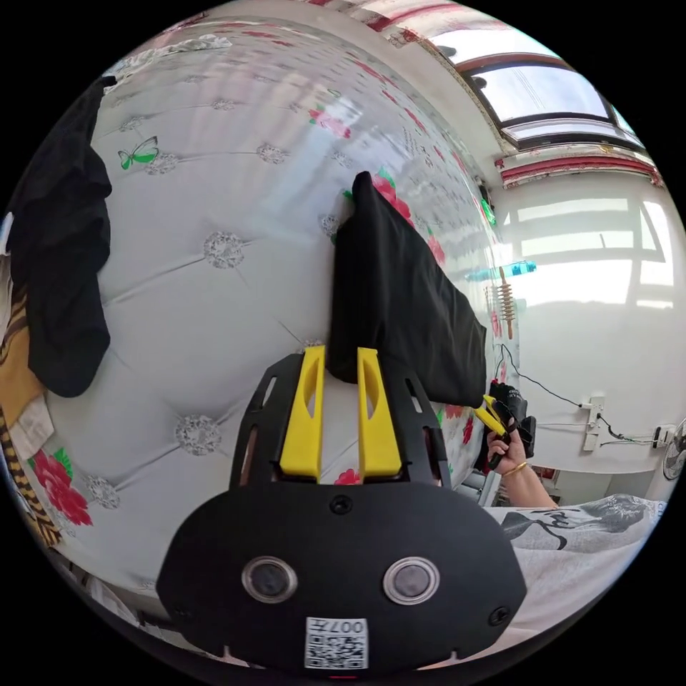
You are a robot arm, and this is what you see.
<question>Of the point at (503, 331) and the point at (271, 414), which has the smaller depth?</question>
<answer>The point at (271, 414).</answer>
<question>Farther one, the point at (191, 268) or the point at (291, 279)?</question>
<answer>The point at (291, 279).</answer>
<question>Answer this for the image: the point at (360, 249) closer to the camera than the point at (199, 196)?</question>
<answer>No.</answer>
<question>What is the depth value of the point at (328, 275)?</question>
<answer>179 mm.</answer>
